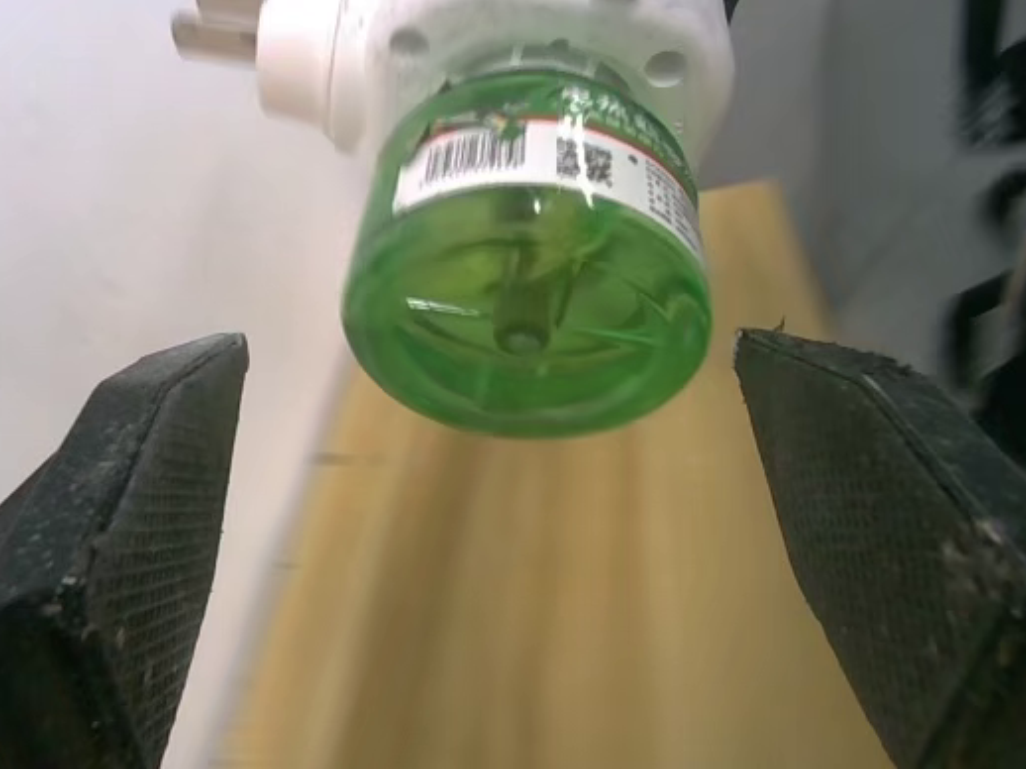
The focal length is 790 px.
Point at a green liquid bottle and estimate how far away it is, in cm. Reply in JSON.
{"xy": [494, 304], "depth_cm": 10.0}
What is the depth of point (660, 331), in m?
0.10
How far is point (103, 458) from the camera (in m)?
0.07
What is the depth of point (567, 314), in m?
0.10
